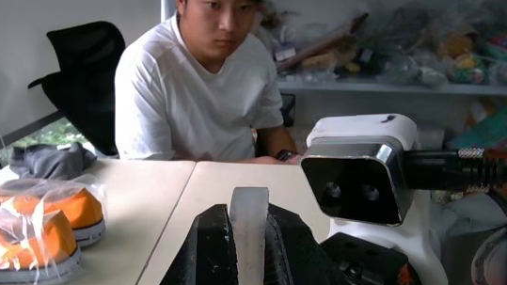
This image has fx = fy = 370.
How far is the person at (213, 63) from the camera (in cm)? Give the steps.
Actual size: about 40.6 cm
Opposite edges: (119, 63), (273, 63)
Size in pixels = 273 - 119 = 154 px
Depth = focal length * actual size / size in pixels = 370 * 40.6 / 154 = 97.5 cm
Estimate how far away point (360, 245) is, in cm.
17.6
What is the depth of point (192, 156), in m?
0.994
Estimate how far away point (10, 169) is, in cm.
73.0
